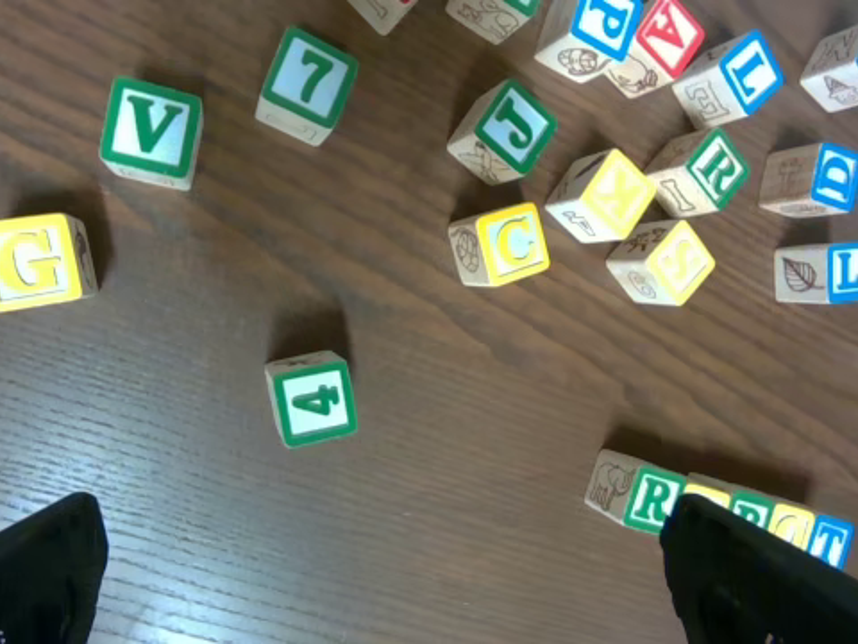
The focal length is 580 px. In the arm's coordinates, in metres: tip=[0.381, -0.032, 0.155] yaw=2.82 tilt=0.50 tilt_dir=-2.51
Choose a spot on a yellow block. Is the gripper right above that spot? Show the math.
Yellow block: at (31, 249)
Going straight down, the gripper lands at: (270, 392)
Offset right in the picture ≈ -0.082 m
Offset up in the picture ≈ 0.053 m
Picture right, in the arm's axes = (cos(yaw), sin(yaw)) = (cos(2.82), sin(2.82)) = (-0.949, 0.316)
Picture up, in the arm's axes = (-sin(yaw), cos(yaw)) = (-0.316, -0.949)
Move = offset right * picture right + offset up * picture up = -0.082 * (-0.949, 0.316) + 0.053 * (-0.316, -0.949) = (0.061, -0.076) m
Target = tip + move = (0.381, -0.032) + (0.061, -0.076) = (0.442, -0.108) m
Length of the move = sqrt(0.061^2 + (-0.076)^2) = 0.097 m
Lined up (within 0.02 m)? 0.097 >= 0.02, so no
